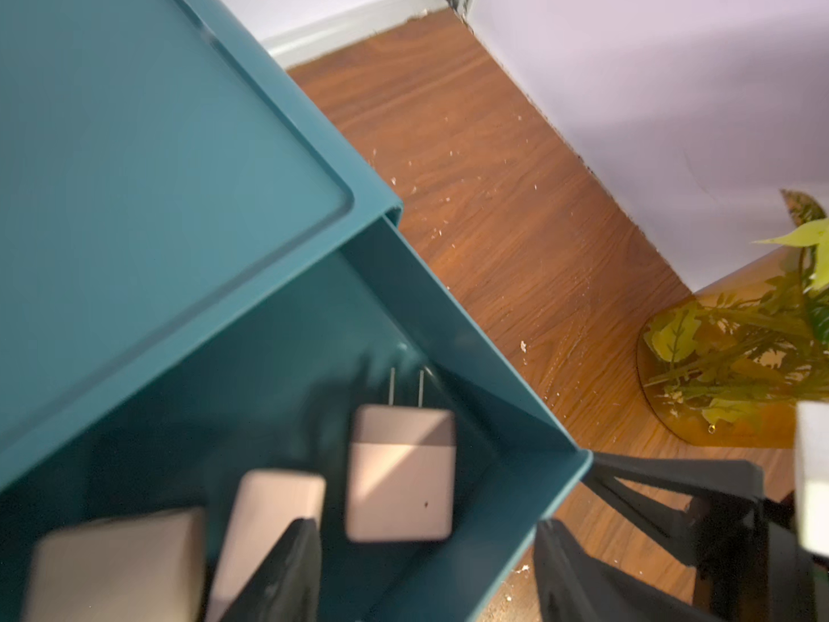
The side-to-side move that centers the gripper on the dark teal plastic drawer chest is 2.8 inches left.
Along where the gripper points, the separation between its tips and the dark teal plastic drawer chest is 1.0 inches.
